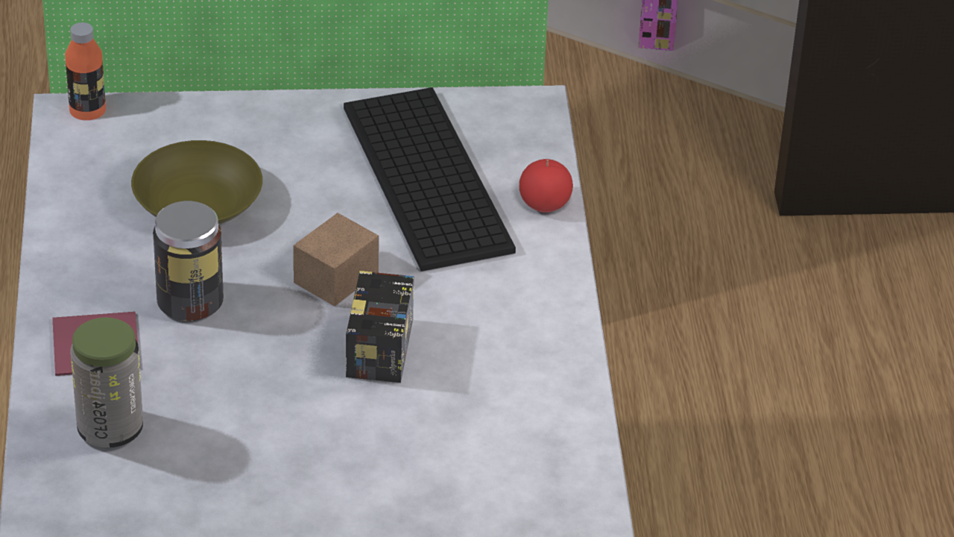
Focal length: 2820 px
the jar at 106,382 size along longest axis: 0.5 feet
